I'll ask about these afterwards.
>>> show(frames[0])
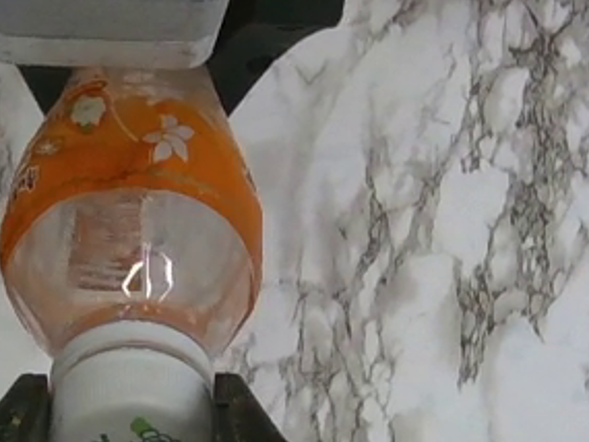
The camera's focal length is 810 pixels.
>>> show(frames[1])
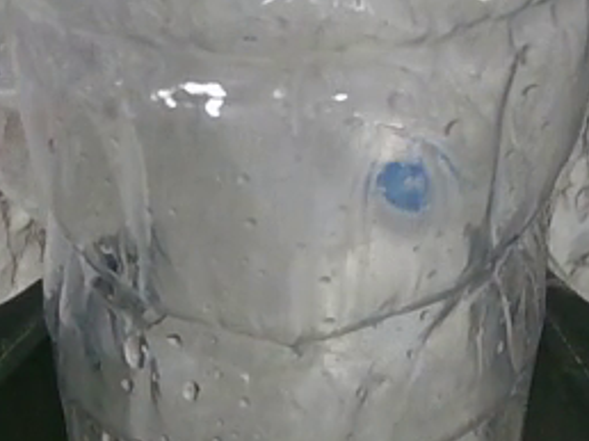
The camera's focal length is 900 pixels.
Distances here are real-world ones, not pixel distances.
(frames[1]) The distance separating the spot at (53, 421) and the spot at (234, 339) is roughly 1.7 in.
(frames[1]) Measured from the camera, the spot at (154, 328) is 2.9 in away.
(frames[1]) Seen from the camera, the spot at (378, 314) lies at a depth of 2.7 in.
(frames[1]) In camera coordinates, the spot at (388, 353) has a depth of 2.8 in.
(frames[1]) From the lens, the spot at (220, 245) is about 2.7 in away.
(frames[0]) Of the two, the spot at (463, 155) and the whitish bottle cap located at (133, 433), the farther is the spot at (463, 155).
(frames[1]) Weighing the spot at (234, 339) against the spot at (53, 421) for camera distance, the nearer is the spot at (234, 339).
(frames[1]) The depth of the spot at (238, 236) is 2.7 in.
